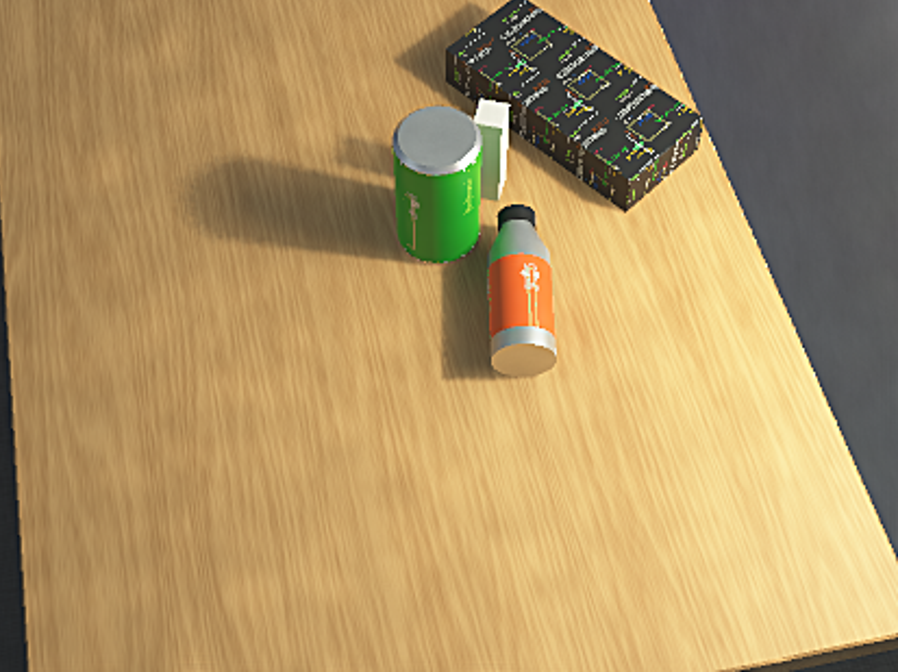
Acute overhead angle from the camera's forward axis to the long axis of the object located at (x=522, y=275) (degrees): 1°
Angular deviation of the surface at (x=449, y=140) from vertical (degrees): 90°
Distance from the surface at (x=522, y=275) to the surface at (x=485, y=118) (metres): 0.126 m
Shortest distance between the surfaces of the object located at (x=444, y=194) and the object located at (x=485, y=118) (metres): 0.012 m
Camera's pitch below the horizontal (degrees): 58°
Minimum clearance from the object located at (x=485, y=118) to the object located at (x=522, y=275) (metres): 0.032 m
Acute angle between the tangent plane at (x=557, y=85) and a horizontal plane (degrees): 0°
